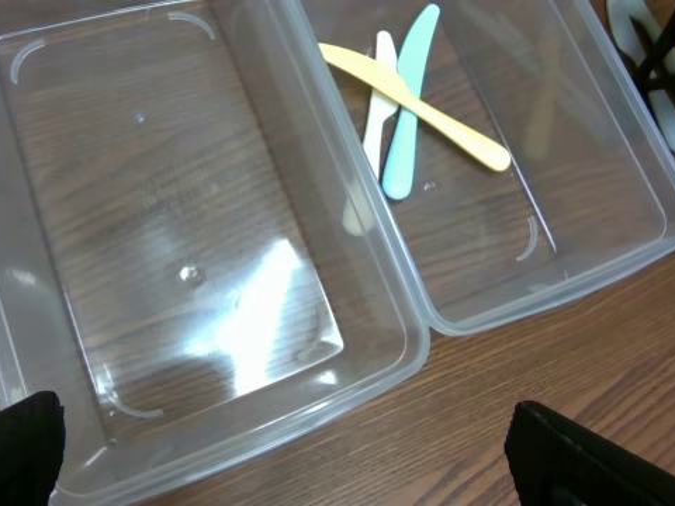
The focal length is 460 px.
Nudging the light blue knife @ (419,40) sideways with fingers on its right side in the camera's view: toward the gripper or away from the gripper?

toward the gripper

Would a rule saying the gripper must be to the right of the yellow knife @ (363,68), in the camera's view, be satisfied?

no

